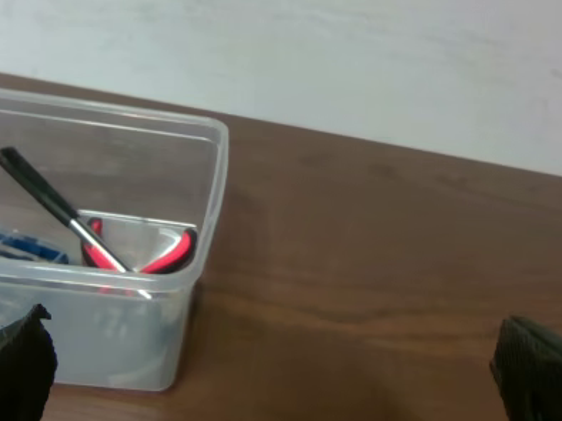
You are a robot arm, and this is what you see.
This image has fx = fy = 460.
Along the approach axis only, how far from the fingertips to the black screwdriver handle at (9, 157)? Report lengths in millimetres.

233 millimetres

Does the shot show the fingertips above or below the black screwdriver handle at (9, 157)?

Below

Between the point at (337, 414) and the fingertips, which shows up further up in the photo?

The fingertips

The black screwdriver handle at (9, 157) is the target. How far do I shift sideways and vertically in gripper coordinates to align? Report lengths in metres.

Left: 0.187 metres, then down: 0.046 metres

